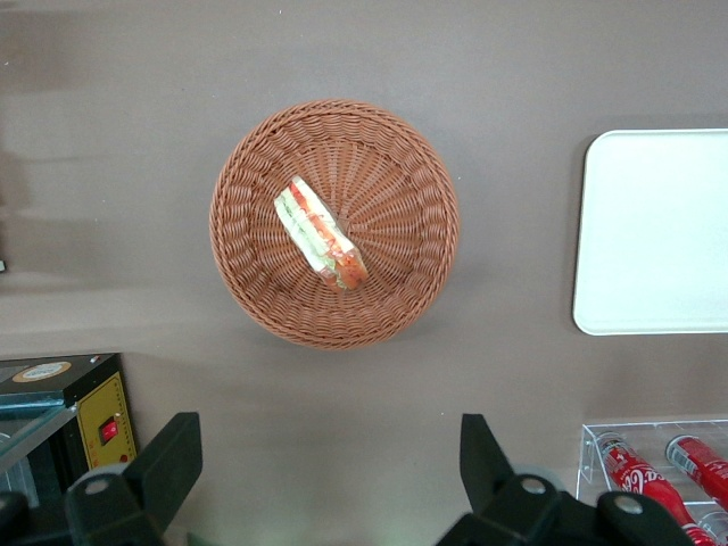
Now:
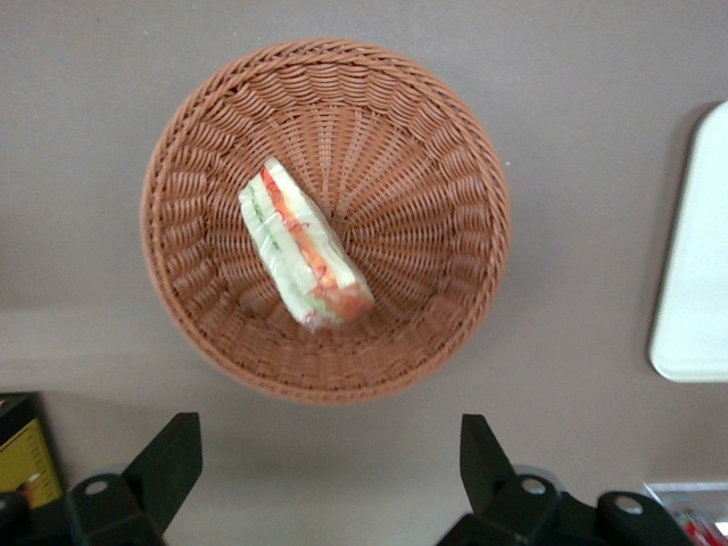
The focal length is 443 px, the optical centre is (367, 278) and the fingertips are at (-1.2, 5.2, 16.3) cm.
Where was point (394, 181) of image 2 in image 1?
[380, 191]
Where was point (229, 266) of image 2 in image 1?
[265, 253]
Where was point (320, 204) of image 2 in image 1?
[329, 206]
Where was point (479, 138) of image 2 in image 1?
[434, 159]
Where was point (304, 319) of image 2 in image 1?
[321, 271]
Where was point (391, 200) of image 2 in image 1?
[379, 204]
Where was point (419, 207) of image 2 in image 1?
[398, 209]
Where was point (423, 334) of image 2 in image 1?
[404, 299]
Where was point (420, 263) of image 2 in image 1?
[400, 248]
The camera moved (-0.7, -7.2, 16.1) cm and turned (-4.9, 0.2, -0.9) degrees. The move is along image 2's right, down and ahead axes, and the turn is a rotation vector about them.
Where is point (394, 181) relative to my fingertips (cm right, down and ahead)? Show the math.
Match in image 1: (380, 191)
Lens distortion: small
Corrected for the turn = (380, 191) rotated by (4.9, -0.2, 0.9) degrees = (380, 151)
Disparity in y = 151 - 181 = -30 px
Pixels from centre = 151 - 278 = -127 px
Depth = (focal length * move down - pixels from centre * move ahead) / disparity = (443 * (-7.2) - (-127) * 16.1) / (-30) = (-3189.6 - (-2044.7)) / (-30) = -1144.9 / (-30) = 38.2 cm
Right of the camera = (x - centre x) * depth / focal length = (394 - 367) * 38.2 / 443 = 2.3 cm
Down from the camera = (y - centre y) * depth / focal length = (181 - 278) * 38.2 / 443 = -8.4 cm
Offset = (right, down, depth) - fingertips = (2.3, -8.4, 38.2) - (-1.2, 5.2, 16.3) = (3.5, -13.6, 21.9) cm
Between the fingers? no
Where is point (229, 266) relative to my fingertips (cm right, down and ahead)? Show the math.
Match in image 1: (265, 253)
Lens distortion: small
Corrected for the turn = (265, 253) rotated by (4.9, -0.2, 0.9) degrees = (263, 213)
Disparity in y = 213 - 266 = -53 px
Pixels from centre = 213 - 278 = -65 px
Depth = (focal length * move down - pixels from centre * move ahead) / disparity = (443 * (-7.2) - (-65) * 16.1) / (-53) = (-3189.6 - (-1046.5)) / (-53) = -2143.1 / (-53) = 40.4 cm
Right of the camera = (x - centre x) * depth / focal length = (229 - 367) * 40.4 / 443 = -12.6 cm
Down from the camera = (y - centre y) * depth / focal length = (266 - 278) * 40.4 / 443 = -1.1 cm
Offset = (right, down, depth) - fingertips = (-12.6, -1.1, 40.4) - (-1.2, 5.2, 16.3) = (-11.4, -6.3, 24.1) cm
Between the fingers? no
